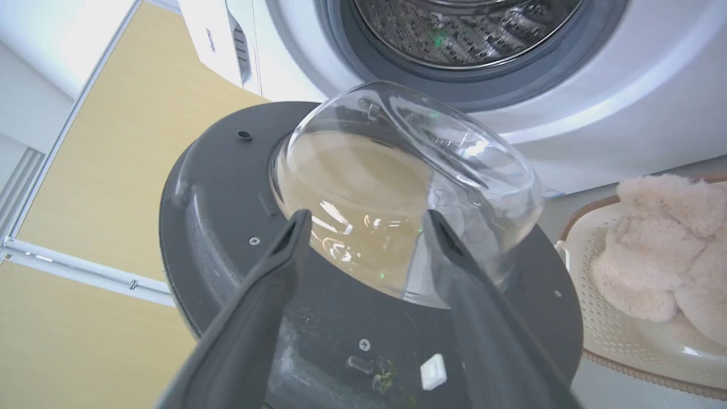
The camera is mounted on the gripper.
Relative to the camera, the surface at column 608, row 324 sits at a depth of 39.8 cm.
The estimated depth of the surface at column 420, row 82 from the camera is 47.2 cm.
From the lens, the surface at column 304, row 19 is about 37.9 cm away.
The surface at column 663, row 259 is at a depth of 32.5 cm.
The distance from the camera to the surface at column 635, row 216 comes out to 35.7 cm.
